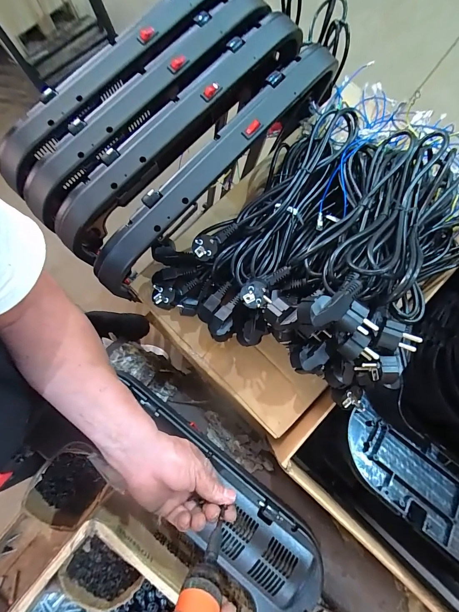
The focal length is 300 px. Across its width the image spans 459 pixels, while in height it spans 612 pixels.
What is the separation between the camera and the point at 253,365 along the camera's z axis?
474 millimetres

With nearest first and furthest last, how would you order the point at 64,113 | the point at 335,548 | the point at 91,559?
the point at 64,113, the point at 335,548, the point at 91,559

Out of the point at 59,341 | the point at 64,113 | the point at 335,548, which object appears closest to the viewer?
the point at 59,341

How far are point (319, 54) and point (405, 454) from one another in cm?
55.9

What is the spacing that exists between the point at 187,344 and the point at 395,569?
417 millimetres

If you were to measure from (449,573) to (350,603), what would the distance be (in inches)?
6.70

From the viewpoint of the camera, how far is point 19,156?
428 millimetres

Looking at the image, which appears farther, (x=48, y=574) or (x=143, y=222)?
(x=48, y=574)

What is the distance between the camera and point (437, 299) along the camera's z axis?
48.2 centimetres

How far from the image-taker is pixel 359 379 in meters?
0.40

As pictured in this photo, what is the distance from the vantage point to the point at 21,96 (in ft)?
5.70

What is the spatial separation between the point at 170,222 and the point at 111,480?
537mm

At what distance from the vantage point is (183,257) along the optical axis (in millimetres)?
454

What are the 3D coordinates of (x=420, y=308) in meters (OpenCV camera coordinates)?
(0.242, 0.003, 0.381)

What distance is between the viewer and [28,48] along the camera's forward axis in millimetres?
1759

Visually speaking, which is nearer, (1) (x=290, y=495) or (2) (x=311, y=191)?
(2) (x=311, y=191)

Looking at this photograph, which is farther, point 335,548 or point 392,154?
point 335,548

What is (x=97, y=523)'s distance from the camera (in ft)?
1.62

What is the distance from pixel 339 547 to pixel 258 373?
0.30m

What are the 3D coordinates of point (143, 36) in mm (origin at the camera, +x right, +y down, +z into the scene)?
(-121, -381, 425)

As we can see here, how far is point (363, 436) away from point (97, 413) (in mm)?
361

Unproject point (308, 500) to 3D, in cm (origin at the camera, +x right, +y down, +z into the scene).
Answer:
(13.3, 32.7, 50.6)

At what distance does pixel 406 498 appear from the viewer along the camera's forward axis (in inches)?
15.44
